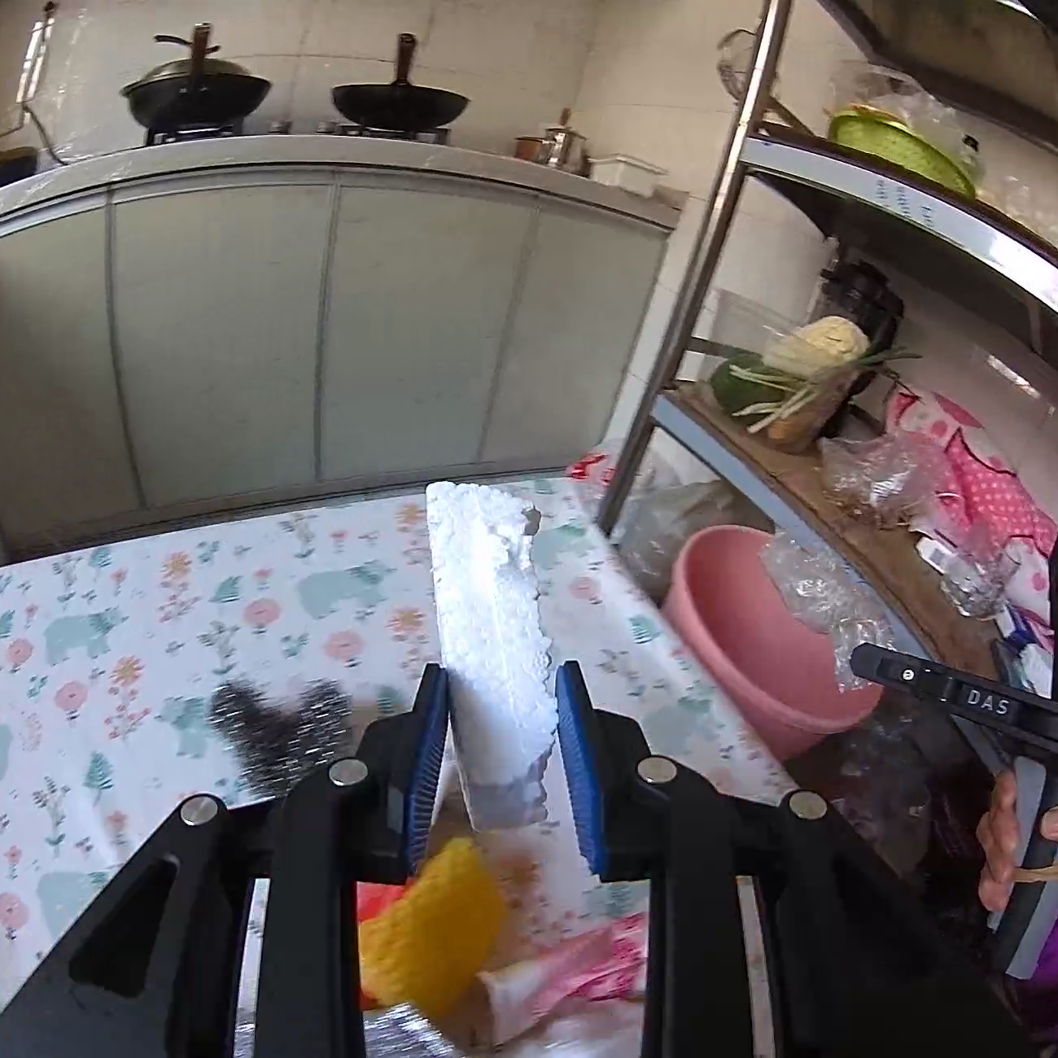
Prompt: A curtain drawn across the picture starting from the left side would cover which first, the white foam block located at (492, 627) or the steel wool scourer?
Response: the steel wool scourer

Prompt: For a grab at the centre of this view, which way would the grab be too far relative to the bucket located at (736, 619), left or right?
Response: left

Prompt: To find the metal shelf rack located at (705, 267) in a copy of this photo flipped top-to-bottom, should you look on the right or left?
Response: right

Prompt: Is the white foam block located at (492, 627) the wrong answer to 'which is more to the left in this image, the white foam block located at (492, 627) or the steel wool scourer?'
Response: yes

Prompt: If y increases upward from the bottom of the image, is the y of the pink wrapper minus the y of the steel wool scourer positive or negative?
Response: negative

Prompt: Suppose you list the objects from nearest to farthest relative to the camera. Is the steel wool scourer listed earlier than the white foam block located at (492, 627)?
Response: no

